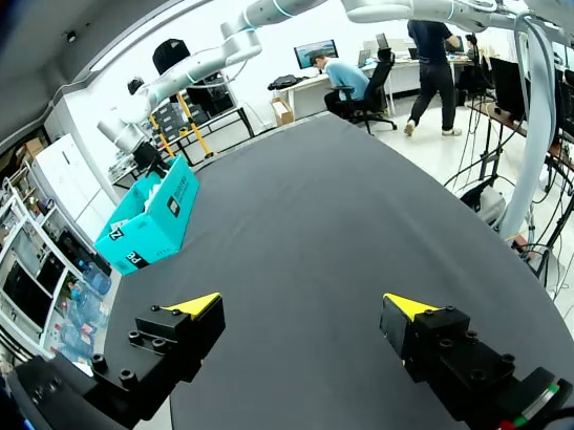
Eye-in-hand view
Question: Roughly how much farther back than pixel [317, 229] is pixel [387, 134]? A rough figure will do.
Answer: Around 1799 millimetres

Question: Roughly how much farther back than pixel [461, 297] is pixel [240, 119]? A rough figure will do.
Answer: Around 2857 millimetres

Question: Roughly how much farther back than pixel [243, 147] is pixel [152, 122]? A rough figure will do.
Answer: Around 1247 millimetres

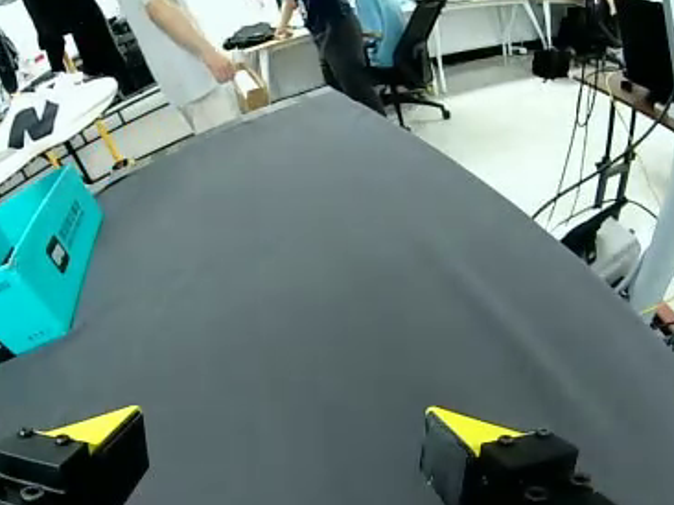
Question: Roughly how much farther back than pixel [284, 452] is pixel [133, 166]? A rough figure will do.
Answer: Around 688 millimetres

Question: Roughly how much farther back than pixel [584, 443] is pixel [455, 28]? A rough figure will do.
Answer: Around 3116 millimetres

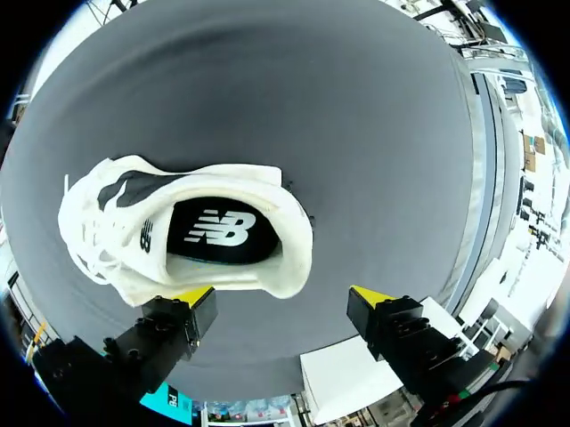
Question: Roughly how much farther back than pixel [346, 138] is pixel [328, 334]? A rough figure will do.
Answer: Around 107 millimetres

